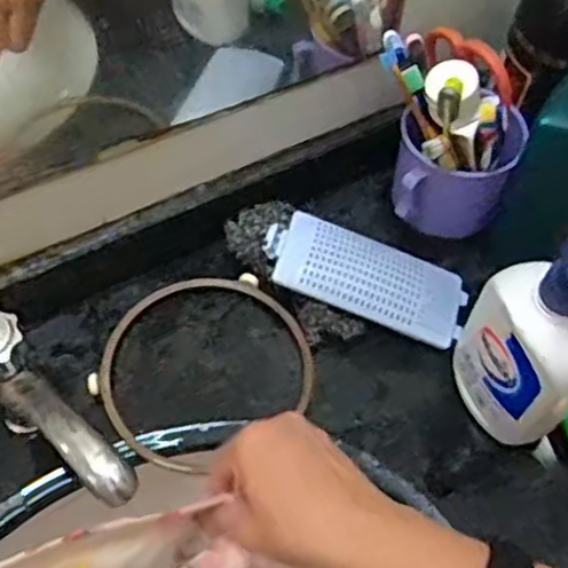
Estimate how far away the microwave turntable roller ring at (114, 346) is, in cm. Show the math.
Endpoints: (112, 426), (293, 315)
True span: about 15.7 cm
Span in pixels = sqrt((293 - 112)^2 + (426 - 315)^2) = 212 px
Focal length: about 770 px
Depth = focal length * true span / span in pixels = 770 * 15.7 / 212 = 57.0 cm
